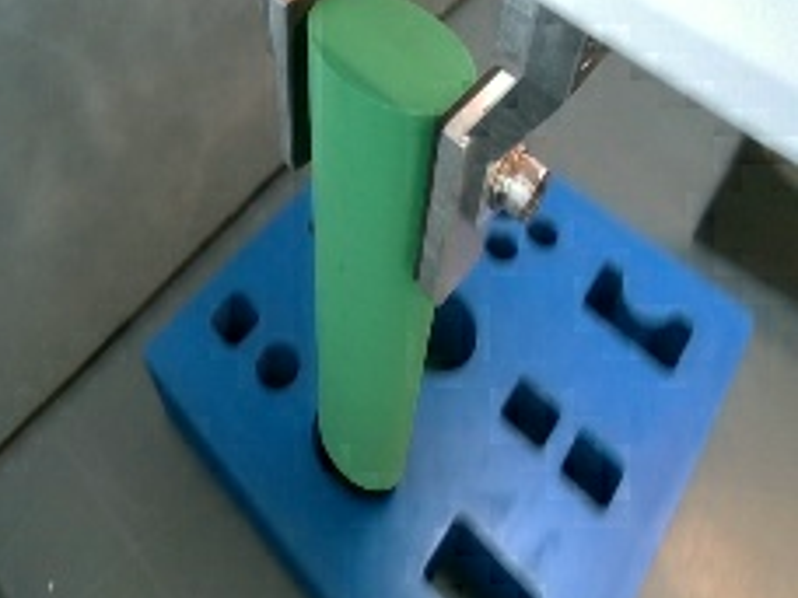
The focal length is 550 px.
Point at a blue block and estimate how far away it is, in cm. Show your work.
Pixel: (491, 596)
Opposite edges: (313, 590), (655, 249)
Apparent span = sqrt((655 - 313)^2 + (590 - 249)^2) = 483 px
Actual span ≈ 23.3 cm
Depth = focal length * actual span / apparent span = 550 * 23.3 / 483 = 26.5 cm
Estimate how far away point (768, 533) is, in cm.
28.3
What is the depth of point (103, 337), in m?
0.336
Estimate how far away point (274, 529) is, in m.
0.242
